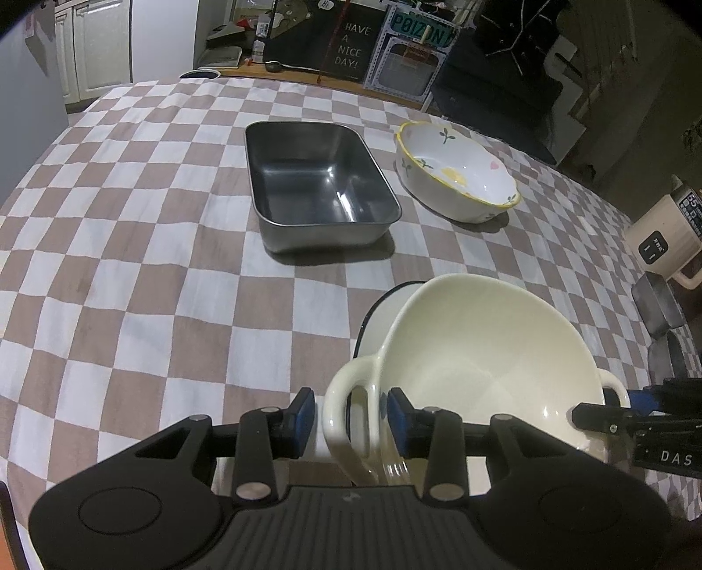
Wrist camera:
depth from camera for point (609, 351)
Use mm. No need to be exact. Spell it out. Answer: three hundred millimetres
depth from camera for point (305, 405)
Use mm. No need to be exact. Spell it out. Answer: one hundred twenty-two millimetres
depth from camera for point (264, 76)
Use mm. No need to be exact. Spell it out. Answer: one thousand four hundred fifty-nine millimetres
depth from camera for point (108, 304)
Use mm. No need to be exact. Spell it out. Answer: one hundred seventy-eight millimetres
